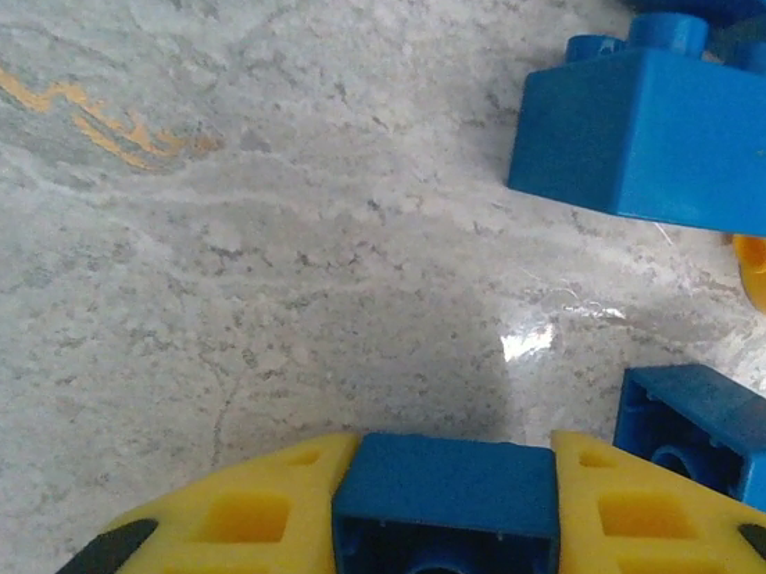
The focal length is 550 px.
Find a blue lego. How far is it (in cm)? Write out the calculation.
Pixel: (478, 533)
Opposite edges: (333, 514), (557, 514)
Size in the image = 557 - 333 = 224 px
Real size ~ 2.8 cm
Distance = focal length * real size / size in the image = 550 * 2.8 / 224 = 6.9 cm
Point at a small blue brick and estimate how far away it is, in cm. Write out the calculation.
Pixel: (647, 131)
Opposite edges: (662, 221), (699, 19)
Size in the image = sqrt((699 - 662)**2 + (221 - 19)**2) = 205 px
Real size ~ 2.4 cm
Distance = focal length * real size / size in the image = 550 * 2.4 / 205 = 6.4 cm
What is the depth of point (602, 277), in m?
0.102
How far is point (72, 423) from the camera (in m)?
0.082
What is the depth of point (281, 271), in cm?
8.5
